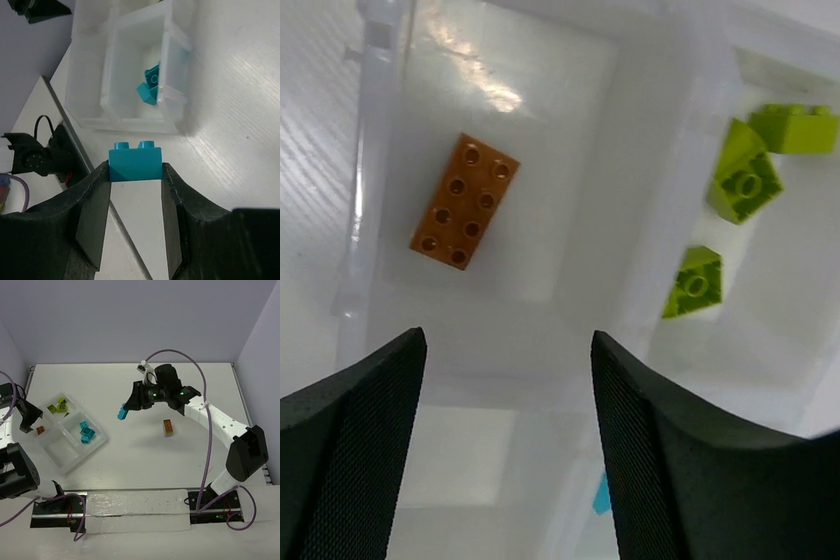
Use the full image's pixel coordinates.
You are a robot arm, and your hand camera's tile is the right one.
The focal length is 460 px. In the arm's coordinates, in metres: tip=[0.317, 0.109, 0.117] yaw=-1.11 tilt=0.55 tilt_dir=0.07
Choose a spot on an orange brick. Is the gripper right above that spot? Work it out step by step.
Orange brick: at (464, 200)
Spot straight below the gripper: (471, 248)
Gap right in the image ≈ -0.002 m
Gap up in the image ≈ 0.025 m
Image right, in the arm's axes = (cos(yaw), sin(yaw)) = (cos(-1.11), sin(-1.11)) = (0.445, -0.896)
Image up, in the arm's axes = (-sin(yaw), cos(yaw)) = (0.896, 0.445)
Move = gap right × image right + gap up × image up = -0.002 × (0.445, -0.896) + 0.025 × (0.896, 0.445) = (0.022, 0.013) m
New position = tip + move = (0.317, 0.109) + (0.022, 0.013) = (0.339, 0.122) m
Distance to move = √(0.022² + 0.013²) = 0.026 m
Lined up (within 0.02 m)? 0.026 ≥ 0.02, so no
